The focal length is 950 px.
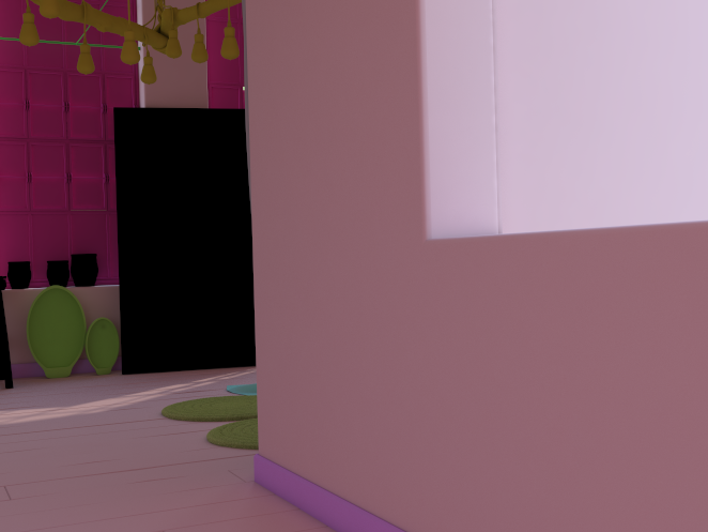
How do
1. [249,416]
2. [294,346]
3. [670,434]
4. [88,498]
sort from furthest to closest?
[249,416] → [88,498] → [294,346] → [670,434]

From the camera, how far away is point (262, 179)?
366 cm

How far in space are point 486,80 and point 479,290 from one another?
2.15ft

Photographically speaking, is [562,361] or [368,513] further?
[368,513]

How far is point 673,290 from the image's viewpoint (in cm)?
169

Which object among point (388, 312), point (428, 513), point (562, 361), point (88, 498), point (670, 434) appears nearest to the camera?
point (670, 434)

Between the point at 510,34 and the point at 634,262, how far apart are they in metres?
1.15

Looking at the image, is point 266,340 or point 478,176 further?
point 266,340

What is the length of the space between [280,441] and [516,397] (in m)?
1.59

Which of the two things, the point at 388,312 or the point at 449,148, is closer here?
the point at 449,148

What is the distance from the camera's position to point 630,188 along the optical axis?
2.90 m

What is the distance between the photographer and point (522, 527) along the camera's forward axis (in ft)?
7.02

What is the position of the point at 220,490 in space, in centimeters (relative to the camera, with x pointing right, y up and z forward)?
(-51, -86, 368)

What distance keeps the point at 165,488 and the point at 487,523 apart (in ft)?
5.99

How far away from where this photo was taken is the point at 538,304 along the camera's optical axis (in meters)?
2.06

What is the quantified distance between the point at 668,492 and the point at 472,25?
4.60 feet

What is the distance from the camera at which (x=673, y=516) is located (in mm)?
1702

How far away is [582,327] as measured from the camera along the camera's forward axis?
1.92m

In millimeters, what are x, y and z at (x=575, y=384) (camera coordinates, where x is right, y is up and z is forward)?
(460, -246, 1949)

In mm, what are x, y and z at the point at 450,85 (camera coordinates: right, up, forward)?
(261, 487, 2548)

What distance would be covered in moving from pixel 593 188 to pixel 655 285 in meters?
1.16

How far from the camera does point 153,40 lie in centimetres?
620

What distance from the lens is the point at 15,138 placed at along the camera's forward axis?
7893 millimetres
